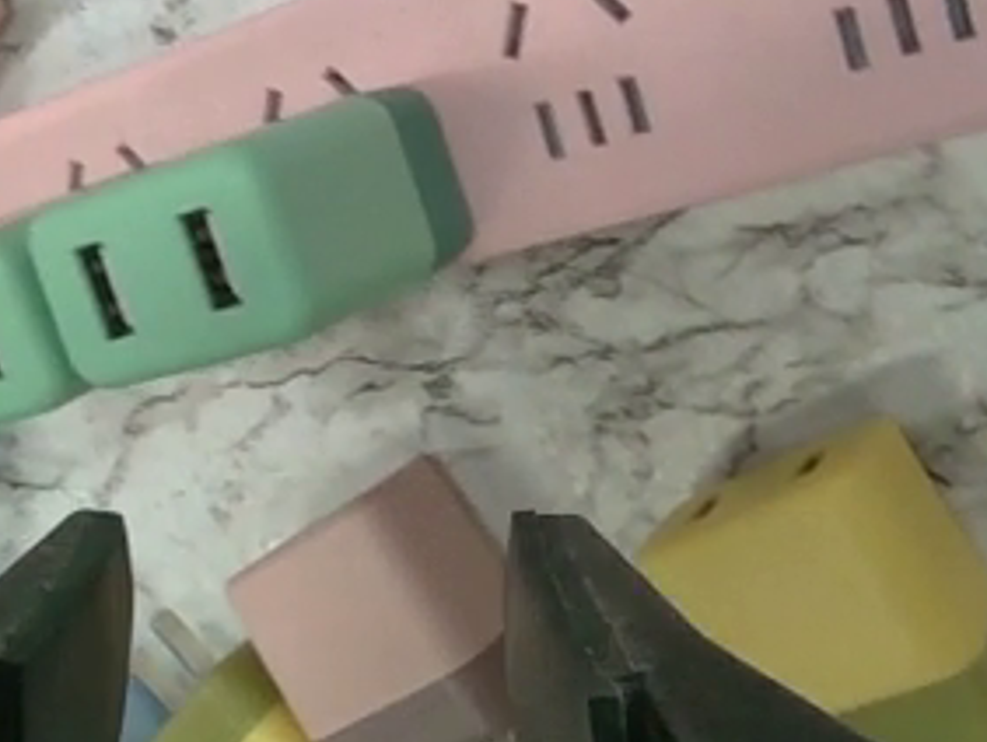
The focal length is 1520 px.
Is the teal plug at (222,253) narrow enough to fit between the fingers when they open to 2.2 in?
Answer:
yes
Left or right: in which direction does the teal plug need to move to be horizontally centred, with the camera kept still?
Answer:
right
